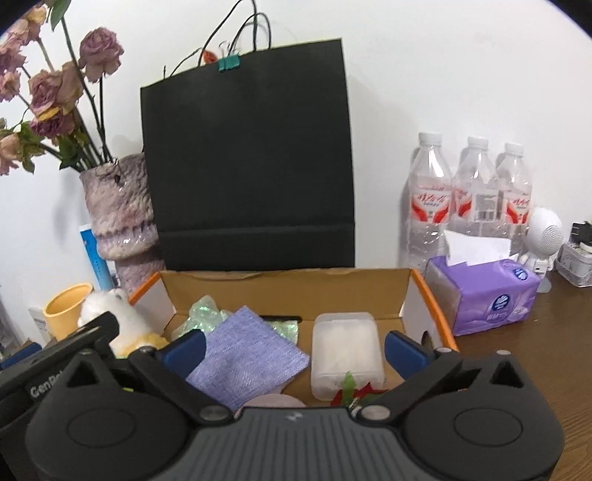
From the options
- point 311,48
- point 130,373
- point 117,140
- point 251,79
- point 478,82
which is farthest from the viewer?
point 117,140

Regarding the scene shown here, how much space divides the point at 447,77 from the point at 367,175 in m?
0.207

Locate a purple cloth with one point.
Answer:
(248, 355)

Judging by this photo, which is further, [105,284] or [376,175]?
[105,284]

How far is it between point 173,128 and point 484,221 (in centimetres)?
42.8

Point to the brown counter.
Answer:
(536, 351)

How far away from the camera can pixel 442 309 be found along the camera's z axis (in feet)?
0.970

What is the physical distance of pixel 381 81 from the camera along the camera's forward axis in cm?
31.1

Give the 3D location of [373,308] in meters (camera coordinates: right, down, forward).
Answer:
(0.095, 0.050, 0.326)

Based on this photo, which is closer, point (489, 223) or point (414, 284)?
point (414, 284)

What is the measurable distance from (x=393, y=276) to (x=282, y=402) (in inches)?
7.57

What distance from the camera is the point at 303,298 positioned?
33.0 cm

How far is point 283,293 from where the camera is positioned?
331 mm

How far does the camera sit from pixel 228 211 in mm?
306

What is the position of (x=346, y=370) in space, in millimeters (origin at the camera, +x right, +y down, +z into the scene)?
(42, 85, 215)

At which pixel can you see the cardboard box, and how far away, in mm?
(289,285), 325 mm

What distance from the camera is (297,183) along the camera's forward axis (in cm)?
27.8

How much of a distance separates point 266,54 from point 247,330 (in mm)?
281

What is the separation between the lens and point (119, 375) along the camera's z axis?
72 millimetres

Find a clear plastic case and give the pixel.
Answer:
(346, 351)

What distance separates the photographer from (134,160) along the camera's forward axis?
33.0 cm
